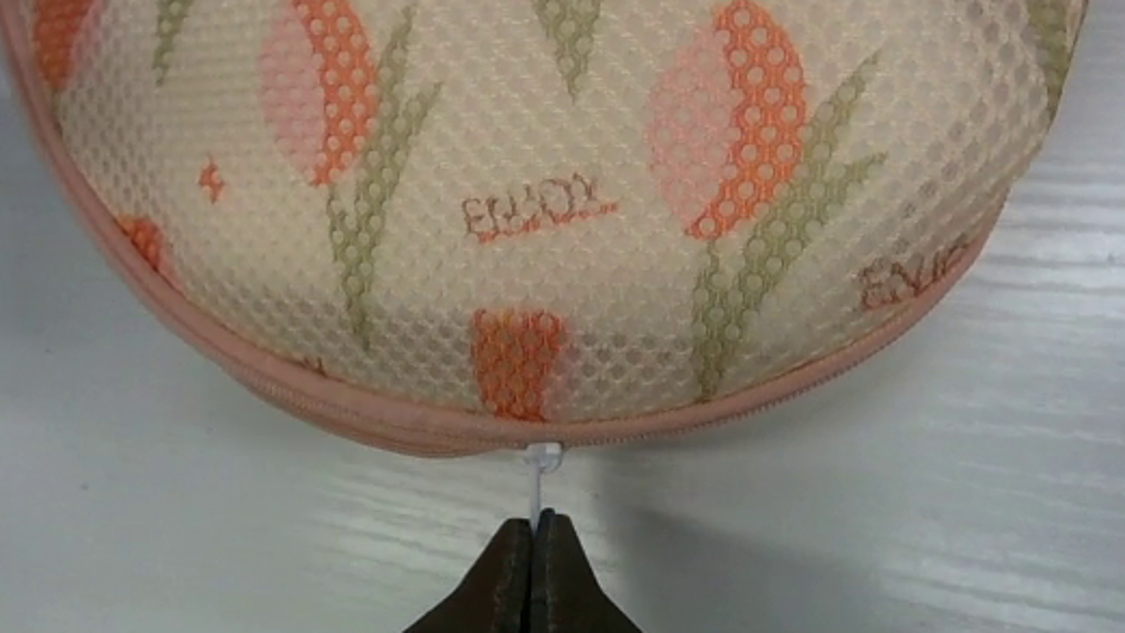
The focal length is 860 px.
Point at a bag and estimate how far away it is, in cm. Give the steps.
Location: (484, 173)
Opposite edges: (59, 178), (1015, 178)
Span in pixels = 1015 - 59 = 956 px
Real span ≈ 15.7 cm
Depth = focal length × real span / span in pixels = 860 × 15.7 / 956 = 14.1 cm
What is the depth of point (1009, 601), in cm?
15.1
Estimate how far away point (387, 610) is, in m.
0.189
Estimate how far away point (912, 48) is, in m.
0.119
